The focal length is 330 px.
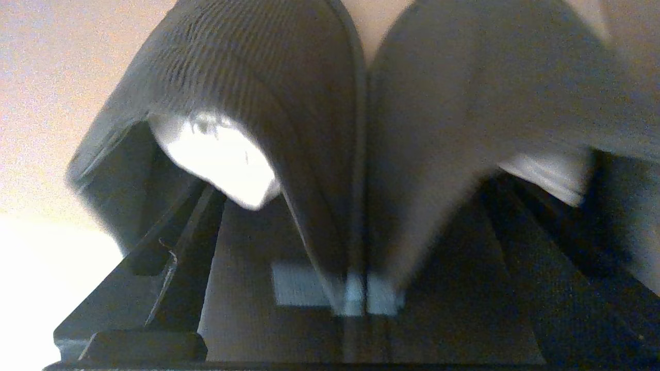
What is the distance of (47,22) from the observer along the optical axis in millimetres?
157

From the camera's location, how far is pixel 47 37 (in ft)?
0.512

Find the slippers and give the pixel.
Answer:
(310, 103)

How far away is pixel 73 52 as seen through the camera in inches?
6.10

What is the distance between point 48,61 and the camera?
15.5cm

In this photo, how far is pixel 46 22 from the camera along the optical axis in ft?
0.515

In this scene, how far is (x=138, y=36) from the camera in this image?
0.154 meters

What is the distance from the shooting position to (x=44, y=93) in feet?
0.508

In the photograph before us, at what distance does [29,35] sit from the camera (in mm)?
157
